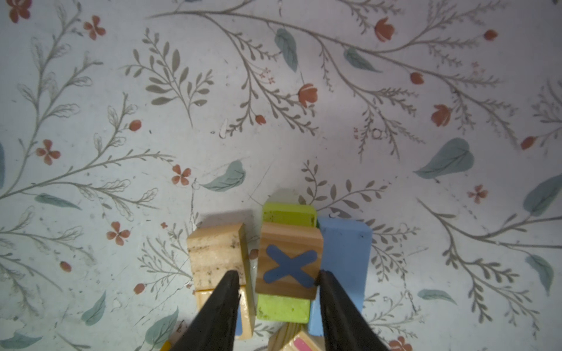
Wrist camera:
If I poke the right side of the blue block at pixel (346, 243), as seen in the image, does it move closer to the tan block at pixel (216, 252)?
yes
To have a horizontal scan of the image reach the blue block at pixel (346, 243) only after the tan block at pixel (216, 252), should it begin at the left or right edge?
left
